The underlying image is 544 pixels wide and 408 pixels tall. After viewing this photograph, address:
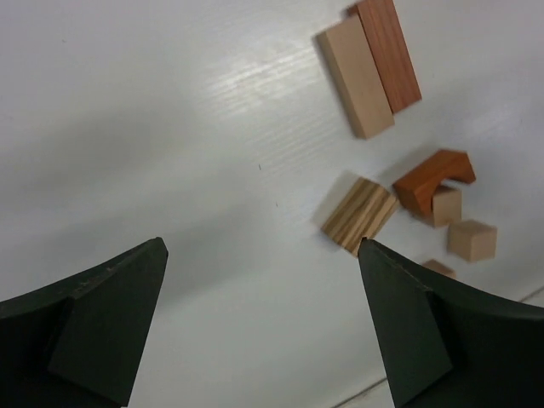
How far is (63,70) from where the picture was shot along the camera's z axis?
0.222 metres

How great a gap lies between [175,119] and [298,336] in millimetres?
227

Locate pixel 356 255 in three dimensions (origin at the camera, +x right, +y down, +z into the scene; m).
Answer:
(0.072, 0.044, 0.282)

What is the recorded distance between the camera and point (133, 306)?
11.4 cm

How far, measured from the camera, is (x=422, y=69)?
28.2 centimetres

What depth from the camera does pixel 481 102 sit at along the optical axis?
0.305m

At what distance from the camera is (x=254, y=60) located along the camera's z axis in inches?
9.79

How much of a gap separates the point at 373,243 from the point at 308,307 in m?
0.202

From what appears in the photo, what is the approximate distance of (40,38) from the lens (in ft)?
0.703

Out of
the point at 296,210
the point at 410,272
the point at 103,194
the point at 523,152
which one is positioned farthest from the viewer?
the point at 523,152

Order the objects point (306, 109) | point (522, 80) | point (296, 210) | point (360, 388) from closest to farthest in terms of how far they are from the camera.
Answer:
point (306, 109)
point (296, 210)
point (522, 80)
point (360, 388)

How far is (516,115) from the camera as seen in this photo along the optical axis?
1.041 ft

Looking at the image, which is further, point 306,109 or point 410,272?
point 306,109

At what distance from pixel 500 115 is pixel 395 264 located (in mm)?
293

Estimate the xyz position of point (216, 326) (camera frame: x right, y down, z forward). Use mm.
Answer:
(-49, 110, 298)

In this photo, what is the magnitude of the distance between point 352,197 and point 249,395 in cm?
21.9

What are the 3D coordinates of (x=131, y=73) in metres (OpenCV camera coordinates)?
(-0.097, -0.090, 0.231)

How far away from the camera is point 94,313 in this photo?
9.0cm

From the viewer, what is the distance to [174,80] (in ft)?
0.784

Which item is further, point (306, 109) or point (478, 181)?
point (478, 181)

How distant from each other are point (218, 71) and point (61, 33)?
0.102 metres

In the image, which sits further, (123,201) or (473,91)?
(473,91)

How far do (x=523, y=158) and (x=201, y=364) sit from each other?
37.5cm
